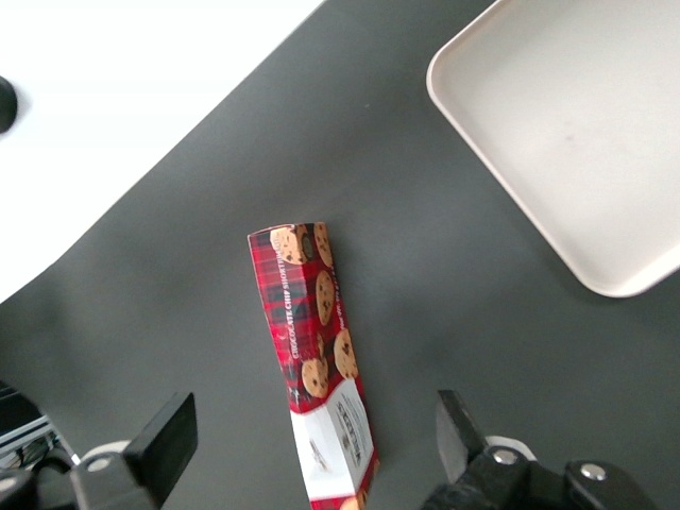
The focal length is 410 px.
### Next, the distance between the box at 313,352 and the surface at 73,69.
approximately 39.0 cm

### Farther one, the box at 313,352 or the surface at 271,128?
the surface at 271,128

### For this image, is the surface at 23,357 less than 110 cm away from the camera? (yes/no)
yes

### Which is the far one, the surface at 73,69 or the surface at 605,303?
the surface at 73,69

